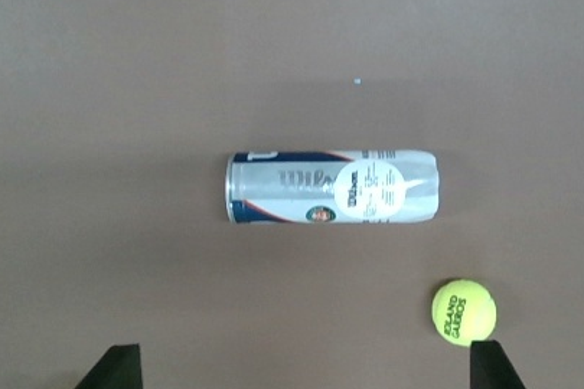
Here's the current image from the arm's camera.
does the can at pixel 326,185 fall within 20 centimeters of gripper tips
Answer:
no
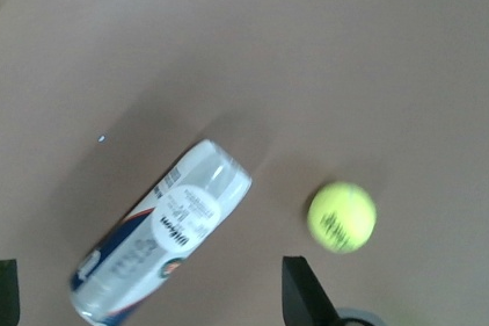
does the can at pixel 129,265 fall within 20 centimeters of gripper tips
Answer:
no
